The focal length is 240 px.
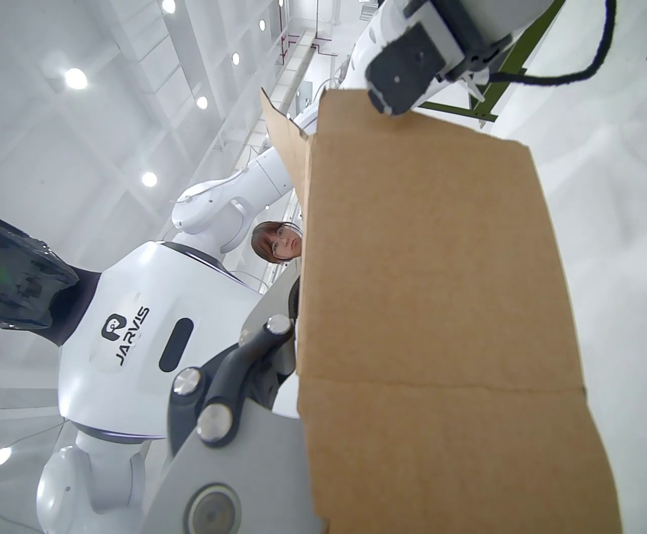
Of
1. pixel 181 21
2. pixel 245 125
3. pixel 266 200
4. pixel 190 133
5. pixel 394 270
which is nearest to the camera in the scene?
pixel 394 270

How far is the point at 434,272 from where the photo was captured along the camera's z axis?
0.208 ft

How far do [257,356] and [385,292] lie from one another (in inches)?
1.68

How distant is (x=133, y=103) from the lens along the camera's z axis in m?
3.771

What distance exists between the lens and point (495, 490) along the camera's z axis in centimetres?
4.1

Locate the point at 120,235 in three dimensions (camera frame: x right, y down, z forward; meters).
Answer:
(-3.290, -0.264, 3.913)

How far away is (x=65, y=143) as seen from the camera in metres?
3.135

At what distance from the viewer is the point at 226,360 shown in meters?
0.070

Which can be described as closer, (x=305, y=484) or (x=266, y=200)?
(x=305, y=484)

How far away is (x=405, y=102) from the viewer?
0.275 feet

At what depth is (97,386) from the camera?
270 mm

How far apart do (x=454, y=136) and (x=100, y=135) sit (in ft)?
16.685

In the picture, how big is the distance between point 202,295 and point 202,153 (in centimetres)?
546.2

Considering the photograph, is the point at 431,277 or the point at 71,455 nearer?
the point at 431,277

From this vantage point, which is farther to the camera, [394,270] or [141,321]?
[141,321]

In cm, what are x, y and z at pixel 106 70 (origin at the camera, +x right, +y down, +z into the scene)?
(-315.0, -272.1, 332.0)

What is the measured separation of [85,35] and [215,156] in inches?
103.77

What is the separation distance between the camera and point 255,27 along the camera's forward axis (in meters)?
5.145

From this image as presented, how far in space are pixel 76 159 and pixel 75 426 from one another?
15.280 feet

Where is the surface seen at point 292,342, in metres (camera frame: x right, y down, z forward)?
(-0.008, 0.029, 0.077)

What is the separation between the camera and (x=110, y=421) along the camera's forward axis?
27.3 centimetres

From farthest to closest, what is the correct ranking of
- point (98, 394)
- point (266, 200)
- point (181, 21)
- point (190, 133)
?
point (190, 133) > point (181, 21) > point (266, 200) > point (98, 394)
